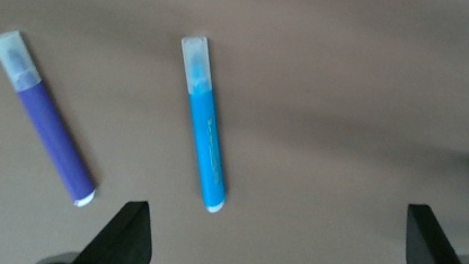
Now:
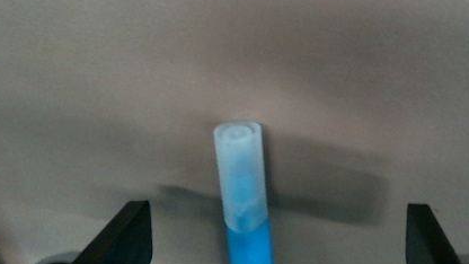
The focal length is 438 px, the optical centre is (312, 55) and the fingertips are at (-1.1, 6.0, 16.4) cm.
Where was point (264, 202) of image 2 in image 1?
[209, 79]
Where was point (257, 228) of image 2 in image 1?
[205, 93]
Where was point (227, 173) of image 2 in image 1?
[188, 62]
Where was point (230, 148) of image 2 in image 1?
[190, 48]
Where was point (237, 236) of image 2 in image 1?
[194, 97]
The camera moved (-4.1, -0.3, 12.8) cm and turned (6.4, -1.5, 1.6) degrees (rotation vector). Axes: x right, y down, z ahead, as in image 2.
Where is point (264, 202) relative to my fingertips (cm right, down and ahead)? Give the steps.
In image 1: (209, 79)
Lens distortion: small
With the camera's turn undone = (209, 79) rotated by (-6.4, 1.5, -1.6) degrees = (221, 131)
Shift in y = 131 - 202 = -71 px
Pixels from centre = 131 - 55 = 76 px
Depth = (focal length · move down - pixels from centre · move ahead) / shift = (438 · (-0.3) - 76 · 12.8) / (-71) = (-131.4 - 972.8) / (-71) = -1104.2 / (-71) = 15.6 cm
Right of the camera = (x - centre x) · depth / focal length = (264 - 312) · 15.6 / 438 = -1.7 cm
Down from the camera = (y - centre y) · depth / focal length = (202 - 55) · 15.6 / 438 = 5.2 cm
Offset = (right, down, depth) - fingertips = (-1.7, 5.2, 15.6) - (-1.1, 6.0, 16.4) = (-0.6, -0.8, -0.8) cm
Between the fingers? yes
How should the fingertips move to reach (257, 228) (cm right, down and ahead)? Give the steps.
In image 1: (205, 93)
Lens distortion: small
With the camera's turn undone = (205, 93) rotated by (-6.4, 1.5, -1.6) degrees = (217, 145)
Shift in y = 145 - 228 = -83 px
Pixels from centre = 145 - 55 = 90 px
Depth = (focal length · move down - pixels from centre · move ahead) / shift = (438 · (-0.3) - 90 · 12.8) / (-83) = (-131.4 - 1152) / (-83) = -1283.4 / (-83) = 15.5 cm
Right of the camera = (x - centre x) · depth / focal length = (257 - 312) · 15.5 / 438 = -1.9 cm
Down from the camera = (y - centre y) · depth / focal length = (228 - 55) · 15.5 / 438 = 6.1 cm
Offset = (right, down, depth) - fingertips = (-1.9, 6.1, 15.5) - (-1.1, 6.0, 16.4) = (-0.8, 0.1, -0.9) cm
Between the fingers? yes
